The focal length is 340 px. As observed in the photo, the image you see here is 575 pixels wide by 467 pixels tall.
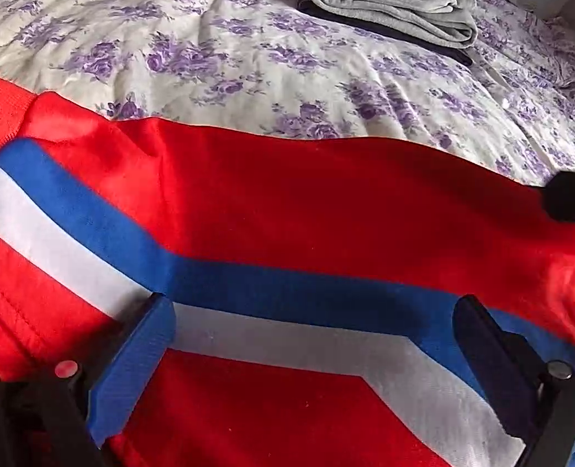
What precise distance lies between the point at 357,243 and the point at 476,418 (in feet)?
0.262

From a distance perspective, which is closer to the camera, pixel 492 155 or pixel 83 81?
pixel 83 81

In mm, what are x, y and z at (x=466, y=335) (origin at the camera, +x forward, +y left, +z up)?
(95, -57, -34)

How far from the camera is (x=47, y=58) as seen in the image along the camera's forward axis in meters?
0.165

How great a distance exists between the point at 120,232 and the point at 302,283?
6.7 cm

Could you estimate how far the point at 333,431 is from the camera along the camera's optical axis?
3.43 inches

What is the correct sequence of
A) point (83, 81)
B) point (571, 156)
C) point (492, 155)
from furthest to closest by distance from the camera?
point (571, 156)
point (492, 155)
point (83, 81)

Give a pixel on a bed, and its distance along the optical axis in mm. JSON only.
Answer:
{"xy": [217, 63], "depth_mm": 226}

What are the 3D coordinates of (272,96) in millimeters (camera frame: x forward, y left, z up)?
(212, 11, 90)

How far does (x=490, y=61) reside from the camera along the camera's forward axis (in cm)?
46.0

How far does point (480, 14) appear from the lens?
1.686 feet

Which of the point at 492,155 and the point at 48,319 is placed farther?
the point at 492,155

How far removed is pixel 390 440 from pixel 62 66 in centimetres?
25.6

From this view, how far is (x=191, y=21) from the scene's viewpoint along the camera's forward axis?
0.266 metres

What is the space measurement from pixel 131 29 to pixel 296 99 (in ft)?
0.481

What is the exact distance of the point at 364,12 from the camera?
0.354 m

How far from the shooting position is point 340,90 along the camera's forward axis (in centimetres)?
24.1

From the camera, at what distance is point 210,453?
8.0 centimetres
